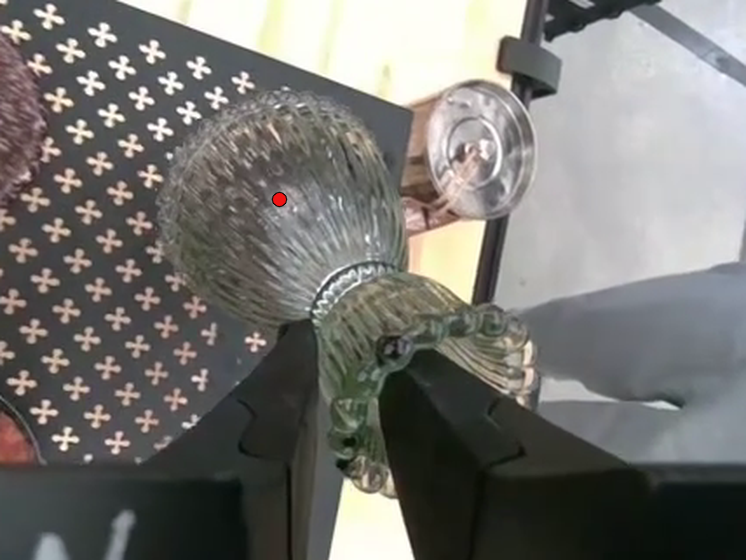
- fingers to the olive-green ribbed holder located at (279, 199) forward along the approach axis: 2cm
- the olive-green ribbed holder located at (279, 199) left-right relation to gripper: left
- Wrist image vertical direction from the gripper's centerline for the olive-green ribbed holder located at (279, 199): up
